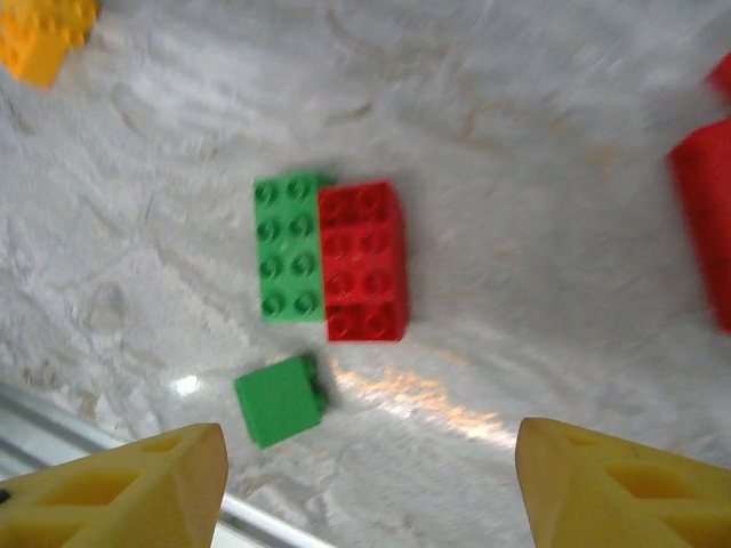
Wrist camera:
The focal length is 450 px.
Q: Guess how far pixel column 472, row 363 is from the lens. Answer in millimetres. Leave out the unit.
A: 181
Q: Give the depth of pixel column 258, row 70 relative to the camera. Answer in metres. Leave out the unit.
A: 0.216
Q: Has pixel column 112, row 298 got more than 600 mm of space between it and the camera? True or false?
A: false
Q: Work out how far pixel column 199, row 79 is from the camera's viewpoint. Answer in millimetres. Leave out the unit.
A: 230
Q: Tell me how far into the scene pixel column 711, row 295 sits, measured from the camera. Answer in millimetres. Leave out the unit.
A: 148
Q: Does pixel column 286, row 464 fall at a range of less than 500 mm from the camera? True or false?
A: true
